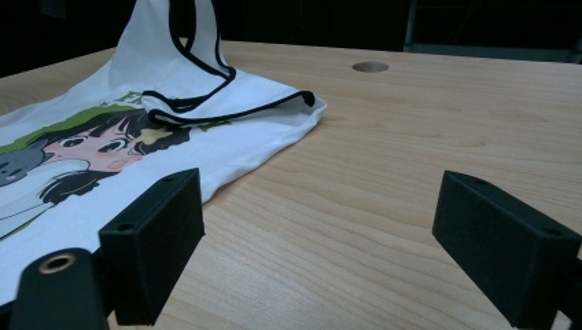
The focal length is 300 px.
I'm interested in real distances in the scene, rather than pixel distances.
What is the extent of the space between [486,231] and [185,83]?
382 mm

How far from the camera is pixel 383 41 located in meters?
1.884

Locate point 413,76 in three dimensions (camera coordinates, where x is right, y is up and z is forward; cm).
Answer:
(15.4, 11.0, 37.0)

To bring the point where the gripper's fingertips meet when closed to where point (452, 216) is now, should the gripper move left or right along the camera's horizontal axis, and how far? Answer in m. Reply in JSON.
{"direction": "right", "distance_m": 0.042}

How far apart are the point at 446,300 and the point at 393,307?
2.5 centimetres

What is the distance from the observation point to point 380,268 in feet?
0.488

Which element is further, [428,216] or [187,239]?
[428,216]

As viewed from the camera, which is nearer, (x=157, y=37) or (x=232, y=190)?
(x=232, y=190)

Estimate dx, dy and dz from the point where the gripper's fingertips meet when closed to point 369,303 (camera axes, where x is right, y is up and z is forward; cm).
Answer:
(2.7, -5.6, 2.2)

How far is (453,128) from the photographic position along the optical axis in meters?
0.258

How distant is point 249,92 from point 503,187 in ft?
0.808

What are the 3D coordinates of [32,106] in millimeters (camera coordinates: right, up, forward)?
(-300, 67, 344)

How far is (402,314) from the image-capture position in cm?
12.9

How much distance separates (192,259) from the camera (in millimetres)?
162

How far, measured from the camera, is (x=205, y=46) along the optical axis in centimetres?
38.5

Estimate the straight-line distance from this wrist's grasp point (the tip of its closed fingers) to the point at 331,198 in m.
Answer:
0.086

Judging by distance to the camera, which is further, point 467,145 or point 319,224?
point 467,145

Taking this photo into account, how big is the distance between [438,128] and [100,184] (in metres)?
0.275

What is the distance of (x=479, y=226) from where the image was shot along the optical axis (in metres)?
0.082

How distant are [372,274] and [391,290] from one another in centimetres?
1.2

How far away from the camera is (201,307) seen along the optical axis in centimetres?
13.8

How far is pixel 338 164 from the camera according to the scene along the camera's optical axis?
0.226 m

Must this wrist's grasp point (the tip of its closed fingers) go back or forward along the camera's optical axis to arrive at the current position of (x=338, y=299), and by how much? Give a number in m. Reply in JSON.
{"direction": "forward", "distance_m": 0.025}

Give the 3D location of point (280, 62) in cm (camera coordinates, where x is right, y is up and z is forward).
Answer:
(-1.5, 15.7, 45.9)

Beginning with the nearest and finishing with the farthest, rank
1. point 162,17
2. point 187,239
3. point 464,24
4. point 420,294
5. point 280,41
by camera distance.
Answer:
point 187,239
point 420,294
point 162,17
point 280,41
point 464,24

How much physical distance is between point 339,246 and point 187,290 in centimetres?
8.1

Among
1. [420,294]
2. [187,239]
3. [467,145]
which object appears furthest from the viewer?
[467,145]
